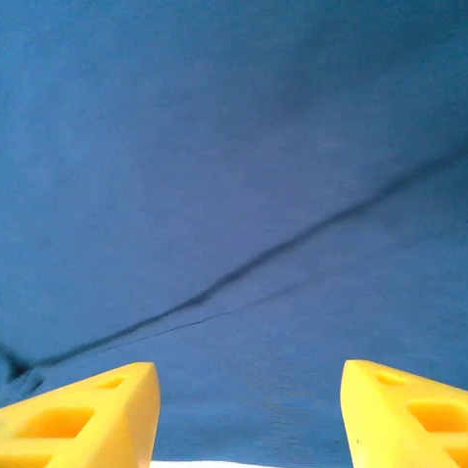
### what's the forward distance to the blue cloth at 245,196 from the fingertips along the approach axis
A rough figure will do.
9 cm

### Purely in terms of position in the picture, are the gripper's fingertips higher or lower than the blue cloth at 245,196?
lower

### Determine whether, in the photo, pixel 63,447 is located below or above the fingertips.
below

